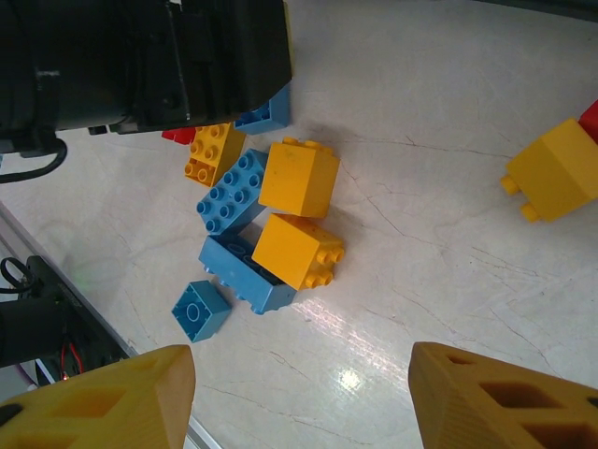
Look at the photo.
Query: After rotating the image a quarter turn to the left, would the smooth blue brick at x=200, y=311 sit above or below the yellow brick at x=302, y=170?
Result: below
Query: Using only one horizontal arrow key, which one, left or right, walks a crosshair from the yellow brick at x=302, y=170 onto the smooth blue brick at x=200, y=311?
Result: left
